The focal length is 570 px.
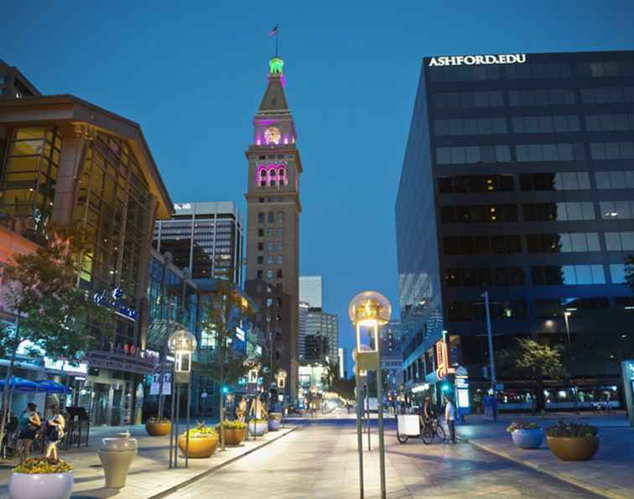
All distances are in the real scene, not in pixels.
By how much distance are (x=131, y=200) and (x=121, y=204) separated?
7.67ft

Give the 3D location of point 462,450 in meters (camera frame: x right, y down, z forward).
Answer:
(6.05, 8.37, 23.77)

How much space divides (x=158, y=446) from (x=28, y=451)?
887 cm

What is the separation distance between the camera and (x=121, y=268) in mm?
42281

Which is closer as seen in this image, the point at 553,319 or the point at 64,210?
the point at 64,210

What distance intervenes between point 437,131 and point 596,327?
3254 centimetres

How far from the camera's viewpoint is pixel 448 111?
7856 cm

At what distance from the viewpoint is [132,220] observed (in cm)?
4516

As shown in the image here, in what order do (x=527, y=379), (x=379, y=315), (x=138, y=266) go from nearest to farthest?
(x=379, y=315) → (x=138, y=266) → (x=527, y=379)

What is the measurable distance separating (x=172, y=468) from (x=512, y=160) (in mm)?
69169

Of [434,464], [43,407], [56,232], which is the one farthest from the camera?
[43,407]

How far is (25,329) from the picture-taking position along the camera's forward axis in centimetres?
2039

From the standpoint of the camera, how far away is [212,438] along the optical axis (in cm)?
2112

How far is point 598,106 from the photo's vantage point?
7806 centimetres

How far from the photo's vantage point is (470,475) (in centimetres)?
1598

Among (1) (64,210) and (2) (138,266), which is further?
(2) (138,266)

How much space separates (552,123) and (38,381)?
71.6 m

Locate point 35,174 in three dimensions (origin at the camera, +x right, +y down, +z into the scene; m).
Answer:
(-17.05, -4.52, 34.62)

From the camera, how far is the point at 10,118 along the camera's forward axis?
34719mm

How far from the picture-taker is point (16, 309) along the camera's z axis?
21.2 meters

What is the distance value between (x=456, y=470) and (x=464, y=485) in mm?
3173

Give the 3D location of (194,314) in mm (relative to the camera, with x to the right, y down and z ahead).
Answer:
(-13589, 7191, 63625)

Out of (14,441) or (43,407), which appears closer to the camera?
(14,441)
